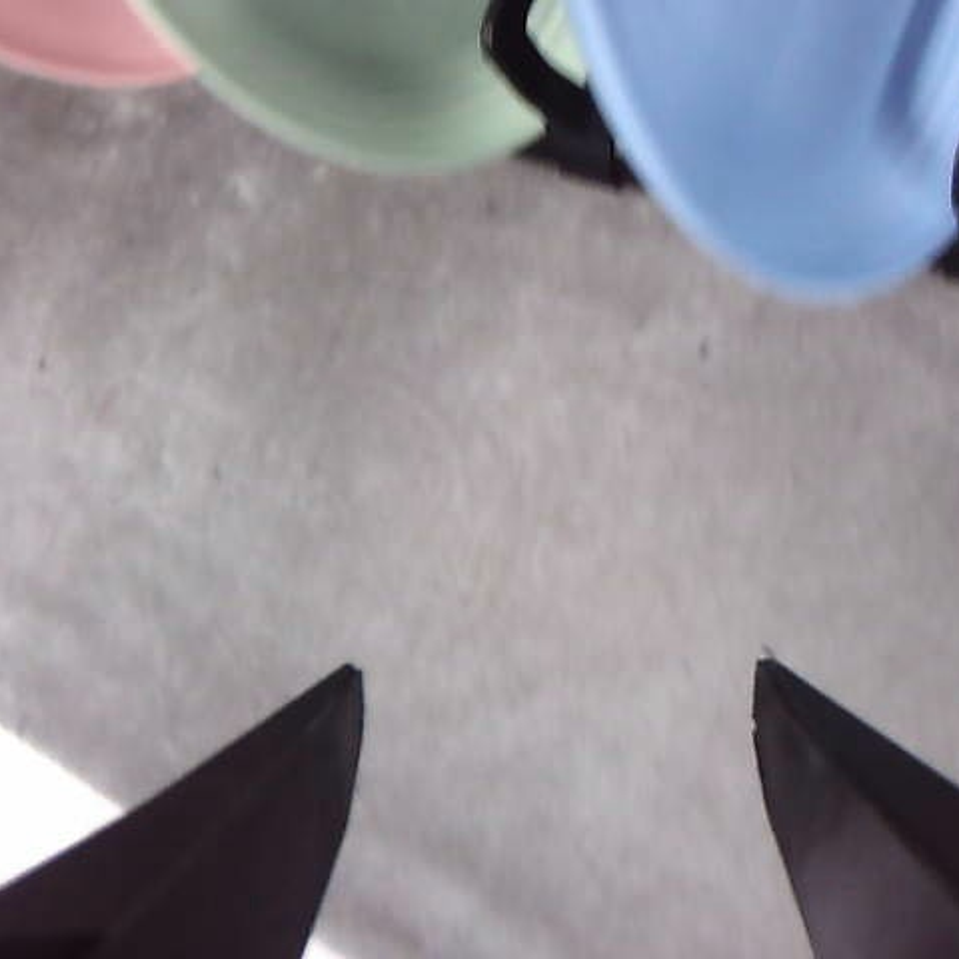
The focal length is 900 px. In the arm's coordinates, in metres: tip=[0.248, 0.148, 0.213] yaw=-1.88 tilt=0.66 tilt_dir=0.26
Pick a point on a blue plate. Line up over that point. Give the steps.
Blue plate: pixel (778, 142)
Where the gripper would land: (770, 660)
Gap right in the picture ≈ 0.018 m
Gap up in the picture ≈ 0.133 m
Picture right, in the arm's axes = (cos(yaw), sin(yaw)) = (cos(-1.88), sin(-1.88)) = (-0.304, -0.953)
Picture up, in the arm's axes = (-sin(yaw), cos(yaw)) = (0.953, -0.304)
Move = gap right * picture right + gap up * picture up = 0.018 * (-0.304, -0.953) + 0.133 * (0.953, -0.304) = (0.121, -0.058) m
Target = tip + move = (0.248, 0.148) + (0.121, -0.058) = (0.369, 0.090) m
Distance to move = sqrt(0.121^2 + (-0.058)^2) = 0.134 m
Lined up before the move (within 0.02 m)? 0.134 >= 0.02, so no
